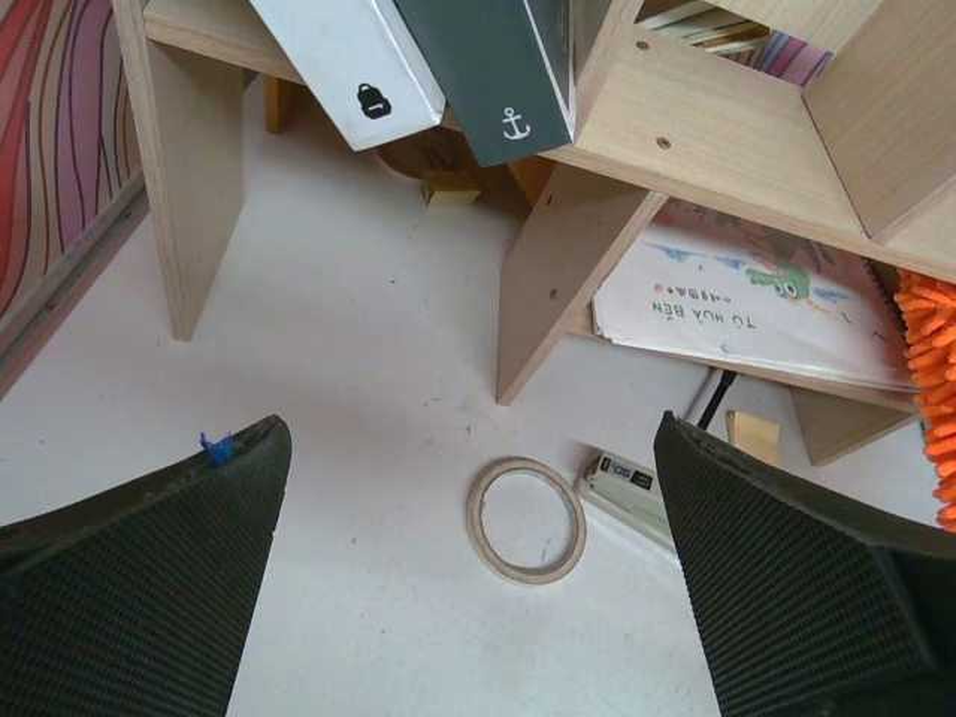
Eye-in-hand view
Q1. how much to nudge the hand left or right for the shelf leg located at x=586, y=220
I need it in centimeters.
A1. 7.3 centimeters to the right

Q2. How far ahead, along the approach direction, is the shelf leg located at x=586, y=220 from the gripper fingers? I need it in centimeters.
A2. 23.3 centimeters

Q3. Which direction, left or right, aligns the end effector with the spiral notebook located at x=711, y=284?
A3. right

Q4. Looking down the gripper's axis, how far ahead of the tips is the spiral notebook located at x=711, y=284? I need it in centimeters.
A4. 23.8 centimeters

